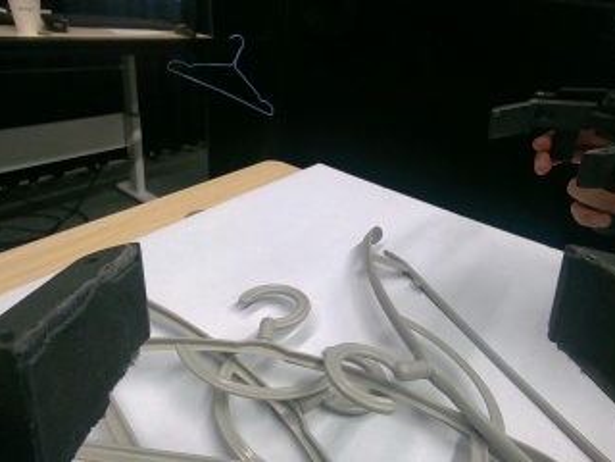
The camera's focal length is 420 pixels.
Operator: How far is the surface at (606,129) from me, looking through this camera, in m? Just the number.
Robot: 0.306
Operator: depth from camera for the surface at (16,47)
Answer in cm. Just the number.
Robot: 111.1
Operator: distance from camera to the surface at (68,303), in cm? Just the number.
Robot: 6.5
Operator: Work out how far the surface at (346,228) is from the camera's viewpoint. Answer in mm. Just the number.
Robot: 537
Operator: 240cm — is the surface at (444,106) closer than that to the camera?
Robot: Yep
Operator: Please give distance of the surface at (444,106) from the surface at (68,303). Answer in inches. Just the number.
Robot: 44.0
